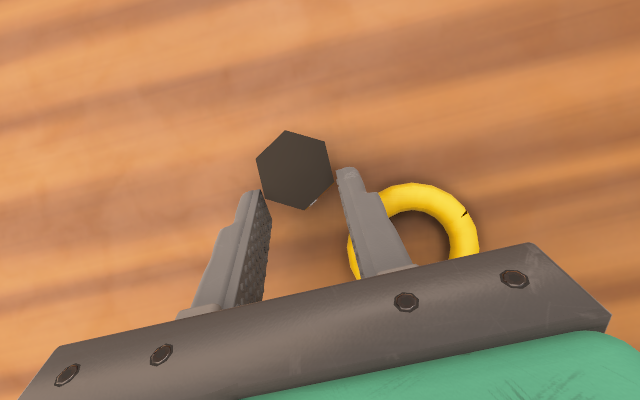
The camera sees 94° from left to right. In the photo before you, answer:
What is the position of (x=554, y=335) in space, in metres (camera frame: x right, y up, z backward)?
(0.038, -0.022, -0.049)

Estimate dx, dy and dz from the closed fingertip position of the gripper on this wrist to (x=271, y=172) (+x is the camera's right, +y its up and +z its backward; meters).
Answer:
(-0.015, 0.011, 0.008)

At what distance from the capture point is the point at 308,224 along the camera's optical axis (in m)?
0.19

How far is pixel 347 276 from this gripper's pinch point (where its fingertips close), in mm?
65

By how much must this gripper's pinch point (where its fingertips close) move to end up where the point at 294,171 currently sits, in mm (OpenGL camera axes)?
(-4, 12, 8)

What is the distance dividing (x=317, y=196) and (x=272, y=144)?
3.3cm

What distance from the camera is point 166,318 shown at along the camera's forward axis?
0.19m

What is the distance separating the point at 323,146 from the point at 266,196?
3.7 cm

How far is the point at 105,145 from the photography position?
0.19 m

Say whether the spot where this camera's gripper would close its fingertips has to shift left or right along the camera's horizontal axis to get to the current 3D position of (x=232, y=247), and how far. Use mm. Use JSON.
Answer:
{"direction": "left", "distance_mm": 23}

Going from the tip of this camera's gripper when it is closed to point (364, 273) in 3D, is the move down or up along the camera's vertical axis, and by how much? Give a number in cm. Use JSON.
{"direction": "down", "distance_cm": 2.3}

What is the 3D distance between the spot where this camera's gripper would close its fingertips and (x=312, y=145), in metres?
0.03

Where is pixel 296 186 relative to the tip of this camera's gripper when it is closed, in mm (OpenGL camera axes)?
(-3, 4, 8)

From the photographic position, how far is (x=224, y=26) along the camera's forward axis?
0.613 ft

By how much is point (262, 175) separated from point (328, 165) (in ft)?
0.11

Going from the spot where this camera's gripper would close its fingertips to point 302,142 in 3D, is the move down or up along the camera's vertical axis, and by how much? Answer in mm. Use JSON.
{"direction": "up", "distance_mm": 26}

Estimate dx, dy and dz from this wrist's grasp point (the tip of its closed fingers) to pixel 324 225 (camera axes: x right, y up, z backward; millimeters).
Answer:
(12, -18, -33)

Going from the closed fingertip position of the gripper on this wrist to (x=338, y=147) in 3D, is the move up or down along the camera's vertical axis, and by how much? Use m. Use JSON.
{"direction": "up", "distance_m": 0.030}

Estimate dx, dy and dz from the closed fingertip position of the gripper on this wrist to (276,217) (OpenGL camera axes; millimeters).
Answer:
(-19, -13, -35)

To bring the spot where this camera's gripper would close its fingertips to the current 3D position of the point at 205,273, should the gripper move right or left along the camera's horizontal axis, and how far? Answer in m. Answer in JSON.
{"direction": "left", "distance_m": 0.030}
